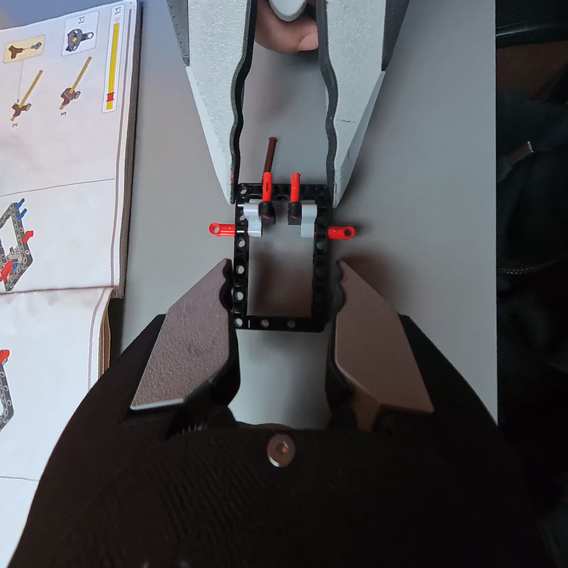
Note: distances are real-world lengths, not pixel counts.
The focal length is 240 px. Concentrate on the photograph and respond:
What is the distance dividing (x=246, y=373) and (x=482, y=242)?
0.542ft

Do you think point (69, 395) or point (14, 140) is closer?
point (69, 395)

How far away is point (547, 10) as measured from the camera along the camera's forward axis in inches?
7.65

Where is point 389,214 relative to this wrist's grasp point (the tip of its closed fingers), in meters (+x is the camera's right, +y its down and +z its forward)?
(0.069, -0.030, 0.002)

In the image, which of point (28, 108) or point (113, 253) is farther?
point (28, 108)

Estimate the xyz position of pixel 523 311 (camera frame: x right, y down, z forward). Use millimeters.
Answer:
(153, 18, 153)

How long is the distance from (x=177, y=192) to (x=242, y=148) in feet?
0.194

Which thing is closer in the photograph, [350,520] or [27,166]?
[350,520]

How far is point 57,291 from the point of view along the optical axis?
173 mm

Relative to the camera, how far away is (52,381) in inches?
6.48

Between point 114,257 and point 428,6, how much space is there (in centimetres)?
29.1

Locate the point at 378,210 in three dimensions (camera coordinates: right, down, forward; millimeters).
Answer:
(62, -48, 155)

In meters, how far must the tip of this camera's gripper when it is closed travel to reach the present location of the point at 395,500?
0.124

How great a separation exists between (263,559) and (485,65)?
26.4 centimetres

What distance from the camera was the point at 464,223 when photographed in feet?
0.479

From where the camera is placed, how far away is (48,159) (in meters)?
0.199

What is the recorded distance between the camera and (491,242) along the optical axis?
0.142m

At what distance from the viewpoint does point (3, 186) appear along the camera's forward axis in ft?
0.663

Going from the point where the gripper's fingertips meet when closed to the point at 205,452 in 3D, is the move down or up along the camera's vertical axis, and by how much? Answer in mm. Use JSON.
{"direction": "down", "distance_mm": 50}

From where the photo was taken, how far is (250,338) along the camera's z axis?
0.508 feet

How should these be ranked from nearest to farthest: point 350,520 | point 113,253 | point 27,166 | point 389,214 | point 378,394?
1. point 350,520
2. point 378,394
3. point 389,214
4. point 113,253
5. point 27,166

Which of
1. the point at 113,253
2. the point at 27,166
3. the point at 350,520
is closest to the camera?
the point at 350,520

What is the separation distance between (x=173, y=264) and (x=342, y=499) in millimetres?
166

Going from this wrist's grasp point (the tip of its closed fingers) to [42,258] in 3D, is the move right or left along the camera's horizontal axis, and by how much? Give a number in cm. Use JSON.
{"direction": "left", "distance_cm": 18.5}

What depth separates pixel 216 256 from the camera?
6.60 inches

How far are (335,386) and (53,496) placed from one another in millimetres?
67

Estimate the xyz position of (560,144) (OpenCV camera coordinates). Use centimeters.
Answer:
(16.5, -8.4, 14.2)
